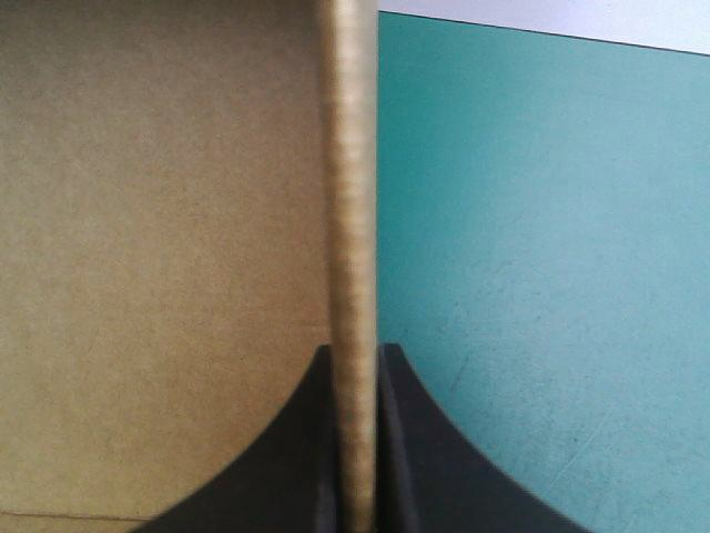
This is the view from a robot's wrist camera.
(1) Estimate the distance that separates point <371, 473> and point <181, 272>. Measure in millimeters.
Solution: about 95 millimeters
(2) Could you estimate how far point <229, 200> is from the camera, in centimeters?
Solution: about 15.6 centimeters
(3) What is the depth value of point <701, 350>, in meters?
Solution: about 0.347 meters
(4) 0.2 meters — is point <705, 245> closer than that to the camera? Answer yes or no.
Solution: no
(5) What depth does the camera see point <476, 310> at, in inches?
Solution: about 15.5 inches
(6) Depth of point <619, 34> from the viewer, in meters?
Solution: about 0.456 meters
